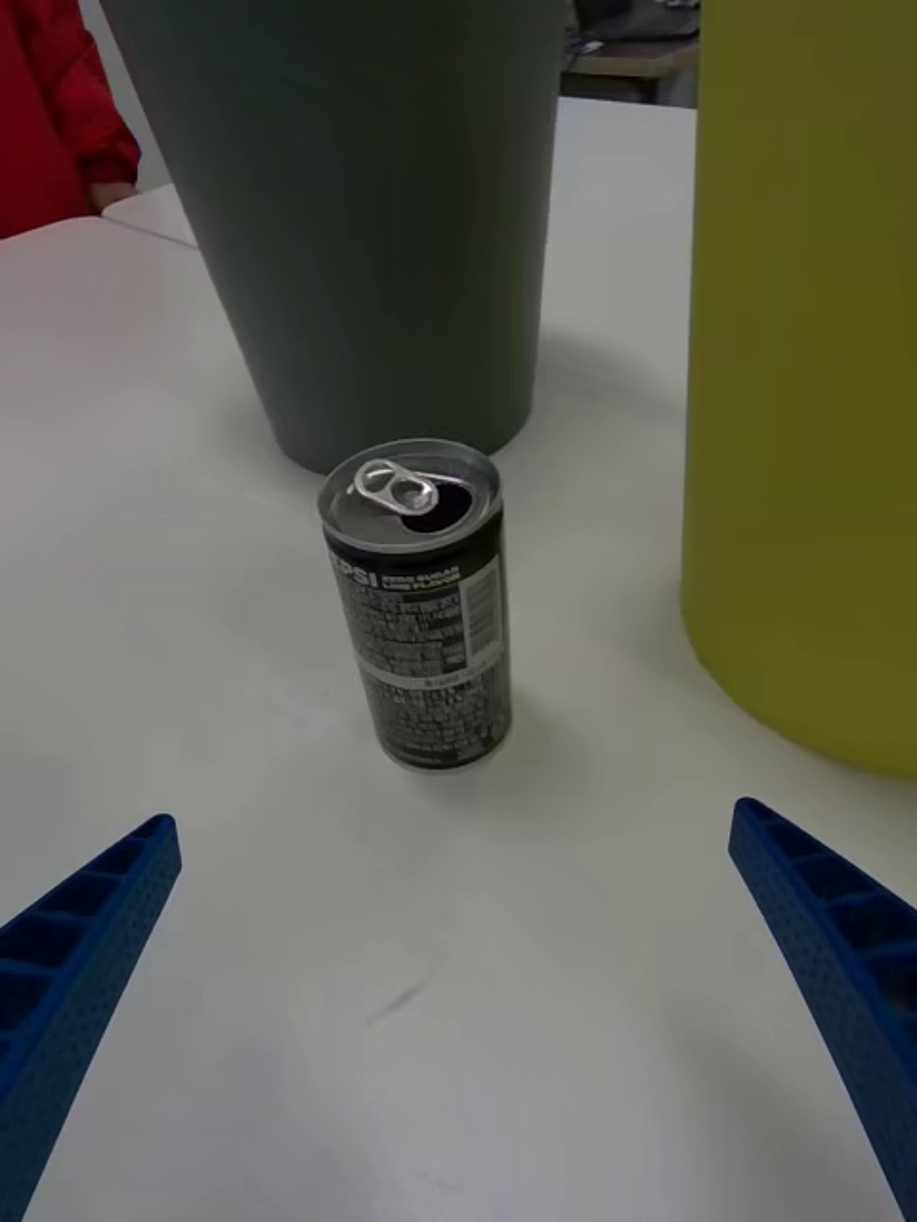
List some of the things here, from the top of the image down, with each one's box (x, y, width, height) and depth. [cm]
- dark gray bucket: [105, 0, 459, 472]; 28.8 cm
- yellow bucket: [682, 0, 235, 775]; 21.8 cm
- black soda can: [319, 439, 193, 330]; 20.2 cm

